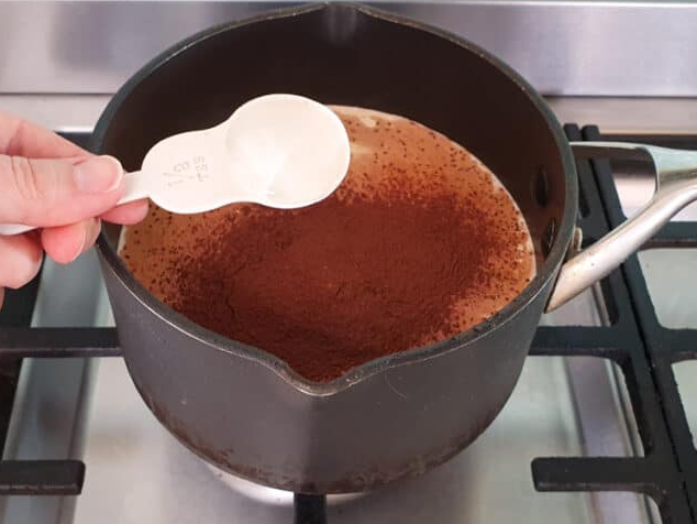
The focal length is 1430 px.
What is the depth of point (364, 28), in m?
0.619
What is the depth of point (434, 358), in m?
0.481
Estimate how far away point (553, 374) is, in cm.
66.5
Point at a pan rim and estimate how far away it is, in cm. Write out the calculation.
Location: (386, 359)
Opposite edges: (106, 225), (572, 228)
Apparent size = √((572 - 106)² + (228 - 225)²) = 466 px
Physical size ≈ 16.0 cm
Distance = focal length · physical size / apparent size = 1430 · 16.0 / 466 = 49.1 cm
